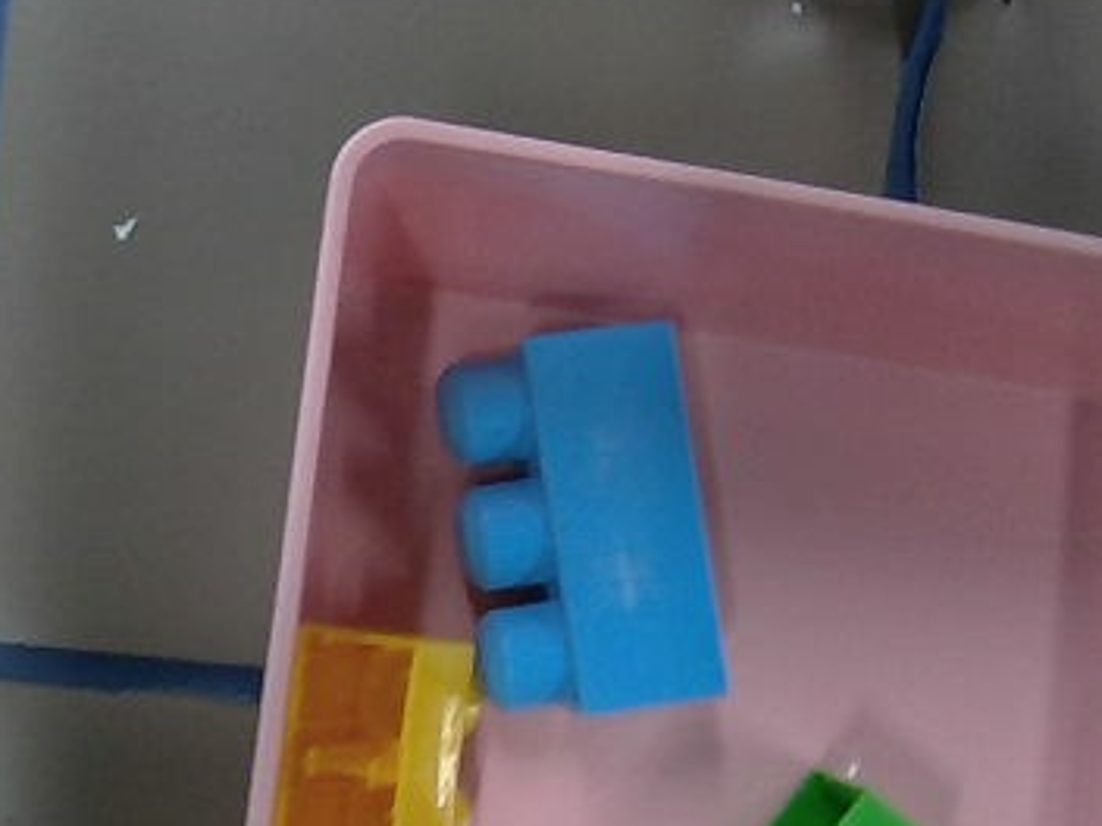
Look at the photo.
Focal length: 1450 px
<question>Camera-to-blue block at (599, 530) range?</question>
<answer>Around 13.8 inches.</answer>
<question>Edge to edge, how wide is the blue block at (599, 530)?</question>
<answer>Around 2.3 inches.</answer>
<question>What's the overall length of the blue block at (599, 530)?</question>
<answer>Around 3.6 inches.</answer>
